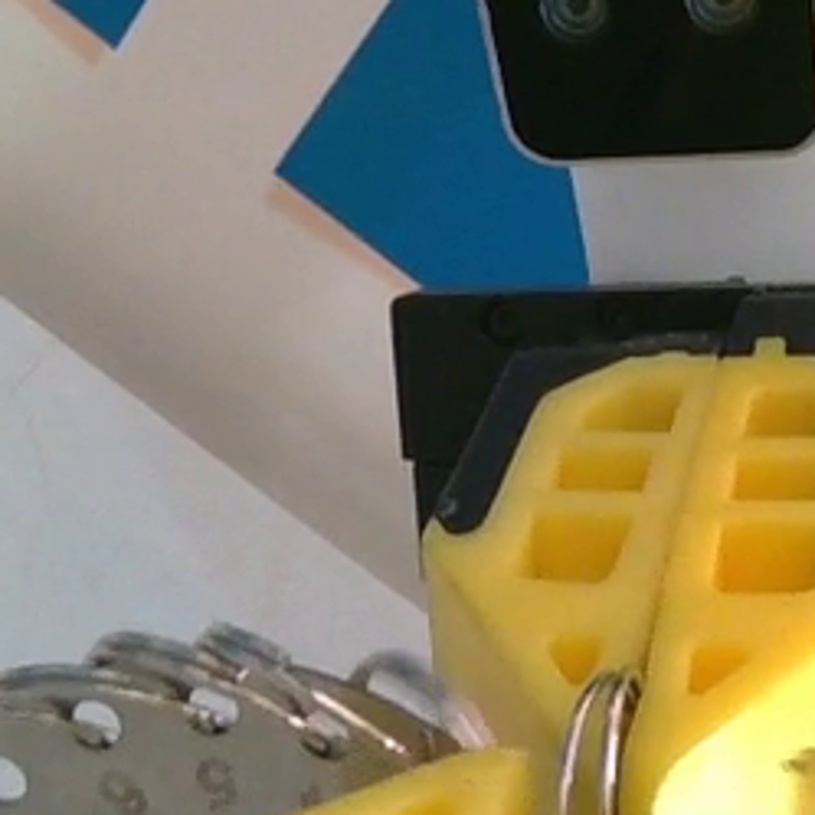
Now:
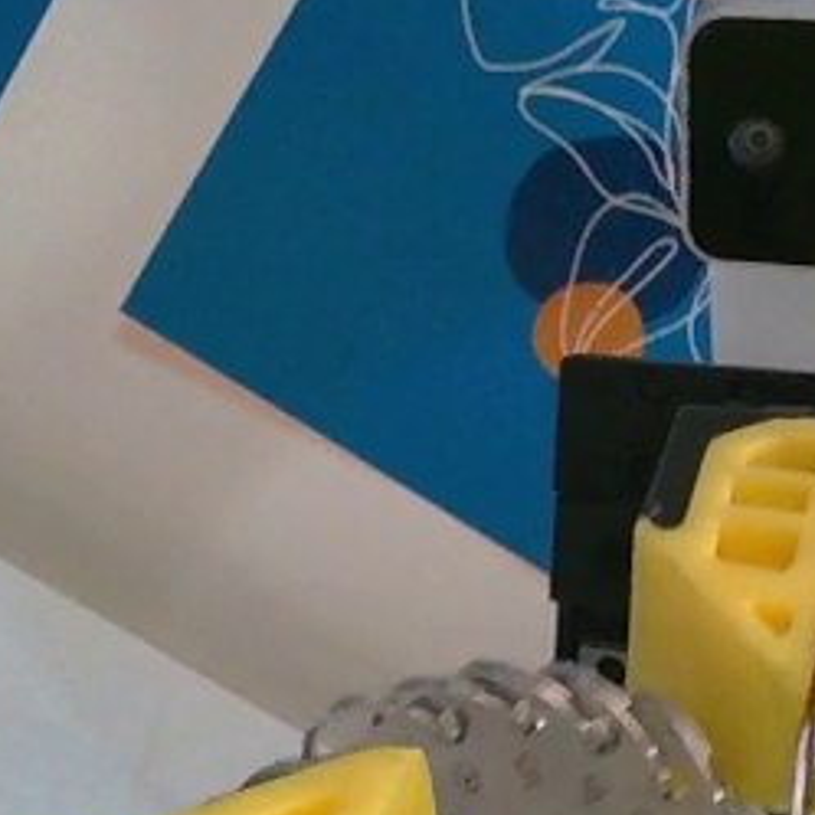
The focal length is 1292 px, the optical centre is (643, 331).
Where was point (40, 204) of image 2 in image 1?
[207, 59]
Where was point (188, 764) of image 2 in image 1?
[305, 617]
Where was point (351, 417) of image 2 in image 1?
hidden
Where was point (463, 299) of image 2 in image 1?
hidden
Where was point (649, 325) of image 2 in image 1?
hidden
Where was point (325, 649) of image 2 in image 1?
hidden
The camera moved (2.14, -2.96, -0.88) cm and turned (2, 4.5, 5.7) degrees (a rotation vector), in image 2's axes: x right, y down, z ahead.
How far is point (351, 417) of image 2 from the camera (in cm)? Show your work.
In image 1: hidden, so can't triangulate
Depth by eye ≈ 73.2 cm
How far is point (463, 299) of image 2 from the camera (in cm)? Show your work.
In image 1: hidden, so can't triangulate
Depth by eye ≈ 71.7 cm
